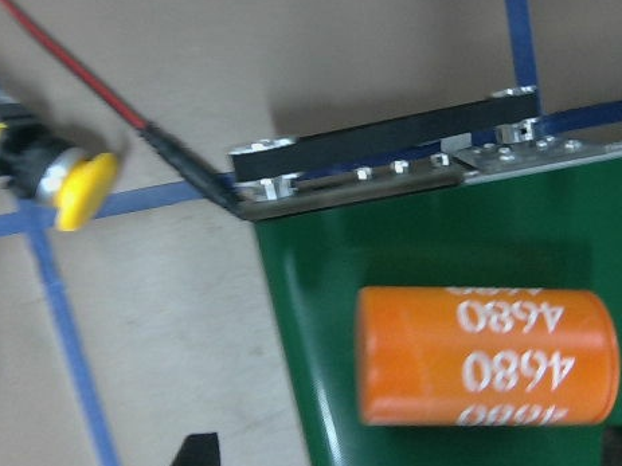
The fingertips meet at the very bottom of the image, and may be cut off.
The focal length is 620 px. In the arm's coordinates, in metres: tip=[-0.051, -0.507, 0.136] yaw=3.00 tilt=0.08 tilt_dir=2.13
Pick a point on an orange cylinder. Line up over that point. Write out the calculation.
Orange cylinder: at (448, 355)
Spot straight below the gripper: (390, 377)
Offset right in the picture ≈ 0.018 m
Offset up in the picture ≈ 0.007 m
Picture right, in the arm's axes = (cos(yaw), sin(yaw)) = (cos(3.00), sin(3.00)) = (-0.990, 0.141)
Picture up, in the arm's axes = (-sin(yaw), cos(yaw)) = (-0.141, -0.990)
Move = offset right × picture right + offset up × picture up = 0.018 × (-0.990, 0.141) + 0.007 × (-0.141, -0.990) = (-0.019, -0.004) m
New position = tip + move = (-0.051, -0.507) + (-0.019, -0.004) = (-0.070, -0.511) m
Length of the move = √((-0.019)² + (-0.004)²) = 0.019 m
Lined up before moving (within 0.02 m)? 0.019 < 0.02, so yes
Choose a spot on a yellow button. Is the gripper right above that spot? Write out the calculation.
Yellow button: at (89, 183)
Spot straight below the gripper: (390, 377)
Offset right in the picture ≈ -0.117 m
Offset up in the picture ≈ 0.058 m
Picture right, in the arm's axes = (cos(yaw), sin(yaw)) = (cos(3.00), sin(3.00)) = (-0.990, 0.141)
Picture up, in the arm's axes = (-sin(yaw), cos(yaw)) = (-0.141, -0.990)
Move = offset right × picture right + offset up × picture up = -0.117 × (-0.990, 0.141) + 0.058 × (-0.141, -0.990) = (0.108, -0.074) m
New position = tip + move = (-0.051, -0.507) + (0.108, -0.074) = (0.057, -0.581) m
Length of the move = √(0.108² + (-0.074)²) = 0.131 m
Lined up (within 0.02 m)? 0.131 ≥ 0.02, so no
